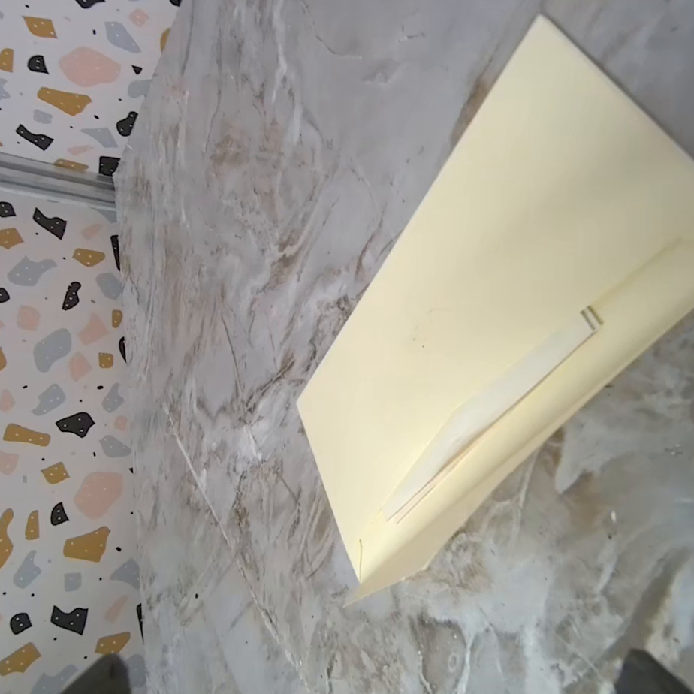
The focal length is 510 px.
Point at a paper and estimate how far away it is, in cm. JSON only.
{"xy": [573, 215], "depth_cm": 17.0}
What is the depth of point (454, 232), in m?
0.212
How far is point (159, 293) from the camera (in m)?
0.552
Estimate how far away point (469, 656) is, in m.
0.208
